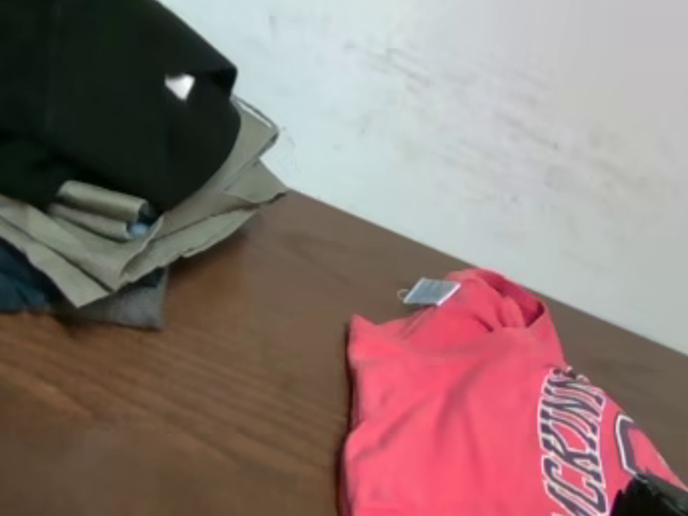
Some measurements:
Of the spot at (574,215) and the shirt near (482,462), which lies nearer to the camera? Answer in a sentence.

I'd say the shirt near (482,462).

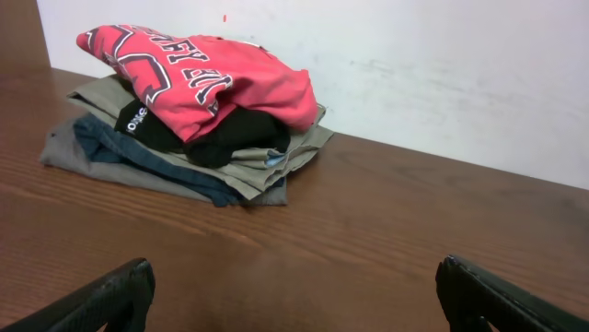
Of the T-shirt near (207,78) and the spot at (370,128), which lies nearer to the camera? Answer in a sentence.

I'd say the T-shirt near (207,78).

